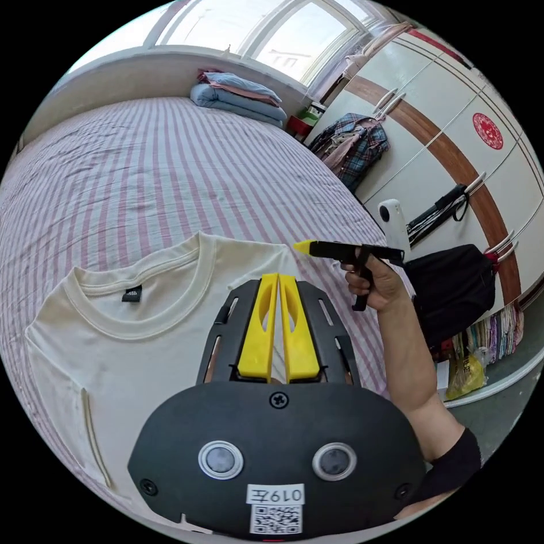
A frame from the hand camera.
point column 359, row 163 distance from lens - 1.293 m
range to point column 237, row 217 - 0.420 m
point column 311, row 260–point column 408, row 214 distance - 1.650 m
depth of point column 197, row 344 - 0.240 m
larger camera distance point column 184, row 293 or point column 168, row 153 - point column 168, row 153
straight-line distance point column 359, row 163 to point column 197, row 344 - 1.911 m
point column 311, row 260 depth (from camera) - 0.466 m
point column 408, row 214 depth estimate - 1.273 m
